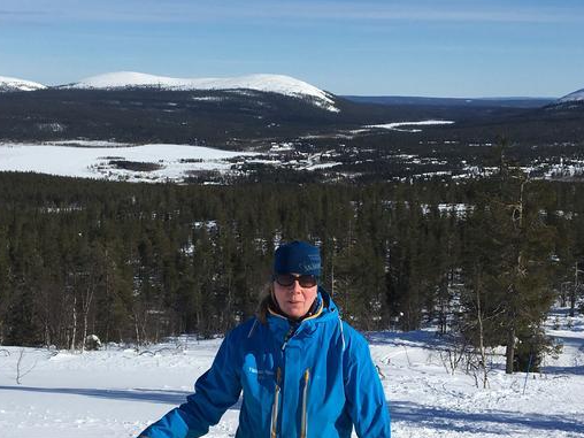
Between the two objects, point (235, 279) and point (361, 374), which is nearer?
point (361, 374)

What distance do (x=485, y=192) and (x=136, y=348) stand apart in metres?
13.9

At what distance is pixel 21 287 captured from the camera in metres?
55.3

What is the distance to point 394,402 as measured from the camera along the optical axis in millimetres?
15364

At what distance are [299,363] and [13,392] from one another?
13.0m

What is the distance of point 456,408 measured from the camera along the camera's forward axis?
1482cm

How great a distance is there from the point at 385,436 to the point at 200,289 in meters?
62.0

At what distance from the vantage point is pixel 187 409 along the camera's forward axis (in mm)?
4142

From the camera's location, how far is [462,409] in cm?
1467

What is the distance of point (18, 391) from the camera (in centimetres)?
1552

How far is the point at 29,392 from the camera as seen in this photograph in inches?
606

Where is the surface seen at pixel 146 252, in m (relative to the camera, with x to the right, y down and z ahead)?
(-14.06, 3.25, 71.78)

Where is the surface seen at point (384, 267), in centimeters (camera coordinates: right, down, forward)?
(829, 445, 6955)

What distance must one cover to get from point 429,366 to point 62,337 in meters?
28.5

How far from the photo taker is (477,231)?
28.0 m

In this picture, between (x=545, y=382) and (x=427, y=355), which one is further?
(x=427, y=355)

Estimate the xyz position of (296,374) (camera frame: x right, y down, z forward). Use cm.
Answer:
(2, 81, 391)

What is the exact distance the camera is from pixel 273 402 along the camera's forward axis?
3.95 m

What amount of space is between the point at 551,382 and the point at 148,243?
56.0 meters

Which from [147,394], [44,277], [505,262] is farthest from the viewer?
[44,277]

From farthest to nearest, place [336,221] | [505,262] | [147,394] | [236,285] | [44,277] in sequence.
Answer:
1. [336,221]
2. [236,285]
3. [44,277]
4. [505,262]
5. [147,394]

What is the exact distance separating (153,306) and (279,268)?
62680 millimetres

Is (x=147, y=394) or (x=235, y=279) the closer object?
(x=147, y=394)
